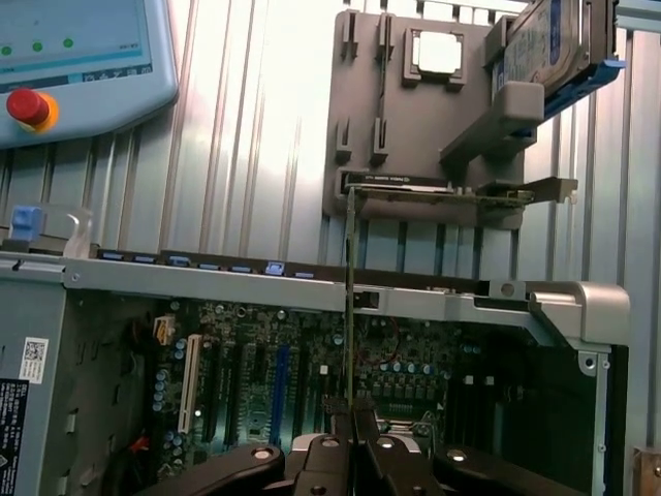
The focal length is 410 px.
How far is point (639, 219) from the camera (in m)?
0.438
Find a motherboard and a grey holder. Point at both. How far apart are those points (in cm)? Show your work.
Motherboard: at (244, 374), depth: about 38.0 cm
Grey holder: at (416, 124), depth: about 41.5 cm
Offset across the image: about 29.8 cm
Depth offset = 41.5 - 38.0 = 3.5 cm
Total distance = sqrt(offset across the image^2 + depth offset^2) = sqrt(29.8^2 + 3.5^2) = 30.0 cm
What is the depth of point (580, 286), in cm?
25.7
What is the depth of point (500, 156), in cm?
41.9
